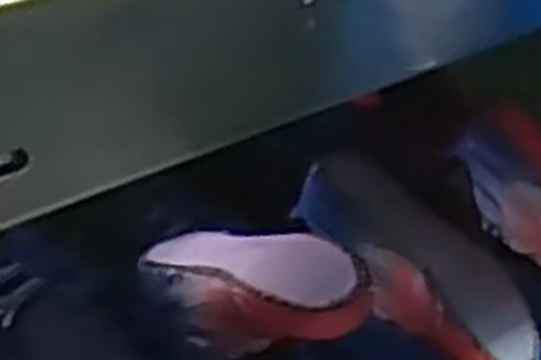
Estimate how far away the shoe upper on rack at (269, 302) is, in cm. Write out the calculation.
Edges: (141, 268), (367, 268)
True size: about 16.1 cm
Size in the image = 367 - 141 = 226 px
Focal length: about 1150 px
Depth = focal length * true size / size in the image = 1150 * 16.1 / 226 = 81.9 cm
